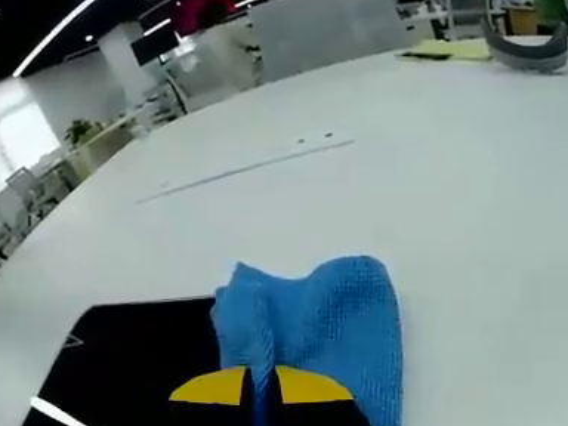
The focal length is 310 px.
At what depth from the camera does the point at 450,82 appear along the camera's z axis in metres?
0.394

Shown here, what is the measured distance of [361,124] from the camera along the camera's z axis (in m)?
0.352

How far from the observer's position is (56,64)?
3.838m

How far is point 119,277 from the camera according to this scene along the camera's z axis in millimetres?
254

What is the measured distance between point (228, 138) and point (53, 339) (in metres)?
0.393

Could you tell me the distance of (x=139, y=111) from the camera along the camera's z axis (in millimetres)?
3418

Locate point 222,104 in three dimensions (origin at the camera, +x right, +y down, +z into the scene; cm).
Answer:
(-16.9, -31.4, 84.2)

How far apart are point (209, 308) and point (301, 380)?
99mm

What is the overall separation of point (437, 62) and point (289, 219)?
0.508m

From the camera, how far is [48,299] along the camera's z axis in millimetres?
270

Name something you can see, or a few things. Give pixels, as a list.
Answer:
- bare table [524,235]

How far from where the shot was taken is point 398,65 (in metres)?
0.561

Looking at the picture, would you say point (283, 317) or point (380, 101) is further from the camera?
point (380, 101)

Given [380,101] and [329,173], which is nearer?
[329,173]

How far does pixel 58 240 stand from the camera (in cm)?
42.9

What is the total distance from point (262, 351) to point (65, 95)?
5.716 metres

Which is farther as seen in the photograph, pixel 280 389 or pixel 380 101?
pixel 380 101

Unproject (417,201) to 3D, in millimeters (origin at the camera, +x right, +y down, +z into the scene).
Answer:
(94, -9, 203)
